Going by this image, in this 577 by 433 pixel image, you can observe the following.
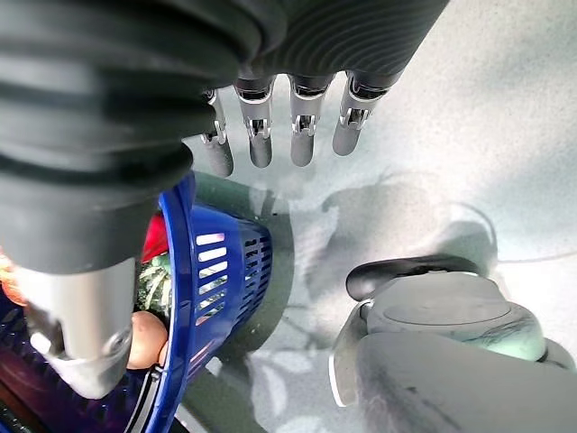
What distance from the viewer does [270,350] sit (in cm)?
57.0

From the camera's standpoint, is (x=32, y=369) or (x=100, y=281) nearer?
(x=100, y=281)

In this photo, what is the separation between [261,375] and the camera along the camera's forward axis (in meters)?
0.575

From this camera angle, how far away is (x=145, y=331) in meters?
0.382

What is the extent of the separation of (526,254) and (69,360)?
58.3cm

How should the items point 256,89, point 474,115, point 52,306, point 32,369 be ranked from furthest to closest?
point 474,115
point 32,369
point 256,89
point 52,306

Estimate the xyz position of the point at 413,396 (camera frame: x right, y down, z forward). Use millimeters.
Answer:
(75, 91, 156)

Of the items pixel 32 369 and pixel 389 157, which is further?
pixel 389 157

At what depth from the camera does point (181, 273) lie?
0.205 metres

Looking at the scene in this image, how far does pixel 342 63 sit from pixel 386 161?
0.461 meters

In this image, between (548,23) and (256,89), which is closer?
(256,89)

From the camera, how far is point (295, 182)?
1.808ft

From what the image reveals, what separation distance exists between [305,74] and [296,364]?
0.563 m

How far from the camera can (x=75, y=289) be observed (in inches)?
2.38

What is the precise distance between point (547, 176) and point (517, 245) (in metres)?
0.114

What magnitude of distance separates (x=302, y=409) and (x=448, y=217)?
44.1 centimetres

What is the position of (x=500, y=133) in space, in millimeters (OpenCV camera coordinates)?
(357, -151, 452)

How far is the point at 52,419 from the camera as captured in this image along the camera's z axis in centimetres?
31.4

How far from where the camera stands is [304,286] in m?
0.548

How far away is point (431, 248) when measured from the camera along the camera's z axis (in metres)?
0.485

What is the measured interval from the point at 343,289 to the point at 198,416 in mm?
418

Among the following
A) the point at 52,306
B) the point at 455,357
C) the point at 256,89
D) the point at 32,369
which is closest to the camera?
the point at 52,306

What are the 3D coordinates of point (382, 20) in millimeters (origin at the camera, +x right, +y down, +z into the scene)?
(25, -49, 67)
